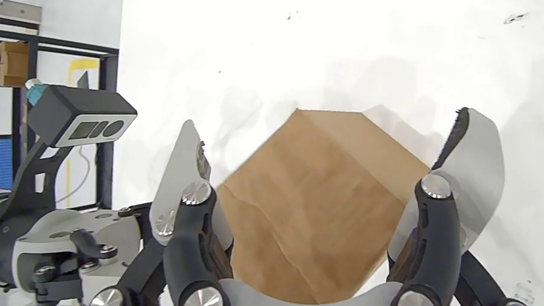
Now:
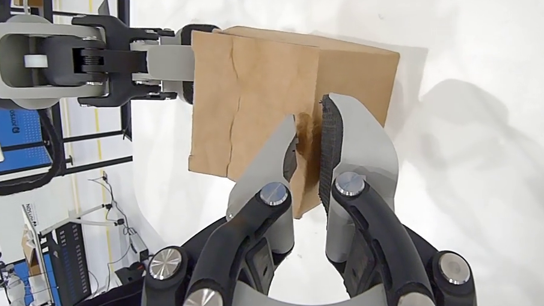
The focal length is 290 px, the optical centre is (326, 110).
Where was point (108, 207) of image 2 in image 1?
hidden
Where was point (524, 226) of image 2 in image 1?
hidden
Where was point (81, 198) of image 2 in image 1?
hidden
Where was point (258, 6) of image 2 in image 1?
[225, 105]
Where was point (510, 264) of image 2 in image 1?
hidden
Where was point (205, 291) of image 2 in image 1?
on the gripper
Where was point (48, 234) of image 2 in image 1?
out of view
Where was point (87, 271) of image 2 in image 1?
out of view
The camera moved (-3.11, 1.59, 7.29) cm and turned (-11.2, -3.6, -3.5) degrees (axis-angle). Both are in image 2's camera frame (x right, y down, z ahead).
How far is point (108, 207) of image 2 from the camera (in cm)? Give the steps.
In image 1: hidden, so can't triangulate
Depth by eye ≈ 239.2 cm
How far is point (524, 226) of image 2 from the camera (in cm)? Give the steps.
In image 1: hidden, so can't triangulate
Depth by eye ≈ 14.3 cm
